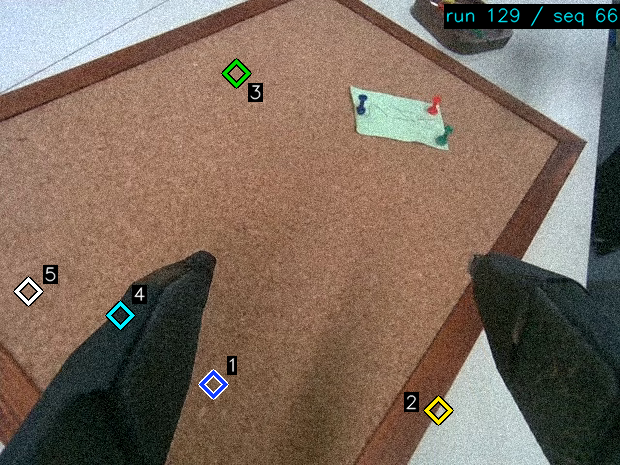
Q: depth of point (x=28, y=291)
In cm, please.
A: 17.1
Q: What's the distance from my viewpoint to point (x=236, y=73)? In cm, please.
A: 27.6
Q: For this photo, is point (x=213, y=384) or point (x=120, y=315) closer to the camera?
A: point (x=120, y=315)
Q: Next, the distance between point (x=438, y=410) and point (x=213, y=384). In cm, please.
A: 10.5
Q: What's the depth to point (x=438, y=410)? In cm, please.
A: 17.9
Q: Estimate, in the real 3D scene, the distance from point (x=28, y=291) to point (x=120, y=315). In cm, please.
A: 13.8
